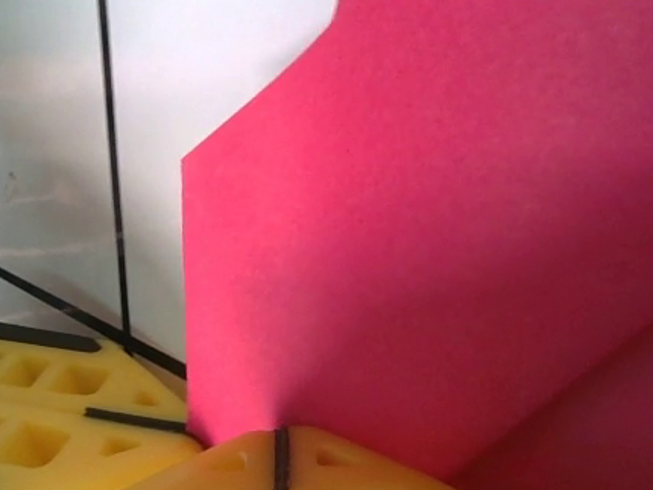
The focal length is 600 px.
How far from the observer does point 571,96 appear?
0.065m

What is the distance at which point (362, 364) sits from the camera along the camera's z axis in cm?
8.5

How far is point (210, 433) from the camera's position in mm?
106

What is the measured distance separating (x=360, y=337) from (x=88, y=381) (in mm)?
67

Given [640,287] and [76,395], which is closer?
[640,287]

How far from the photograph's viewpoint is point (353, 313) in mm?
84

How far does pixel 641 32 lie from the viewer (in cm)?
6.0

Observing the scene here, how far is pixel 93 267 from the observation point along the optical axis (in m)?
0.145

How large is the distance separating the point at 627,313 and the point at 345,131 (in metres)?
0.040

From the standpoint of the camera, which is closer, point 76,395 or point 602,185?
point 602,185

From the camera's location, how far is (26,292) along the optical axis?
17.9 cm

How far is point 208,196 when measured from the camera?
10.1cm

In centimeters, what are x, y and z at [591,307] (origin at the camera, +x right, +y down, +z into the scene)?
(2.9, 0.7, 6.8)

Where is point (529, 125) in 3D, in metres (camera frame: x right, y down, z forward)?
(0.022, -0.013, 0.068)

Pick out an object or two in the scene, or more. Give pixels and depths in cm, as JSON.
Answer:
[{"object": "paper", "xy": [514, 176], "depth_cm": 6.9}]

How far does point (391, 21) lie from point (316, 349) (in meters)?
0.046

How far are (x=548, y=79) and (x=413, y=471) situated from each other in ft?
0.160

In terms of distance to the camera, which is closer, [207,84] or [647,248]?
[647,248]
